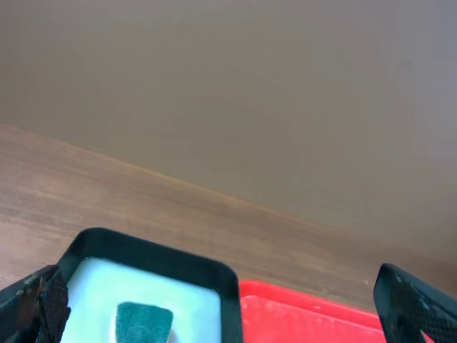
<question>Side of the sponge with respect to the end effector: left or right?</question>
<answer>left</answer>
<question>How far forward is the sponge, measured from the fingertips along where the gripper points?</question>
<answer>120 mm</answer>
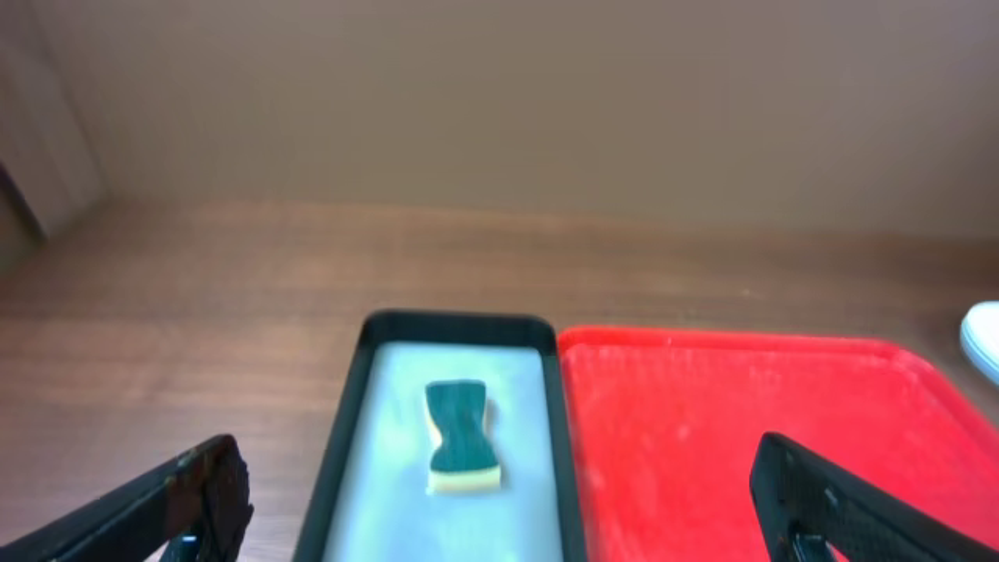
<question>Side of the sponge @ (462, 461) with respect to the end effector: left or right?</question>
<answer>left</answer>
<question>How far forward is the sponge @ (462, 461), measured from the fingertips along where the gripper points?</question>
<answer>217 mm</answer>
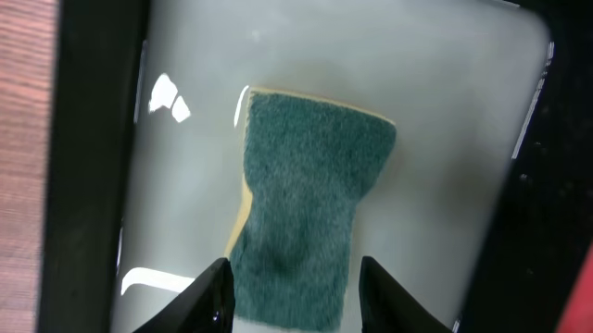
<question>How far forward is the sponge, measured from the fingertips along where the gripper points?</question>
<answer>29 mm</answer>
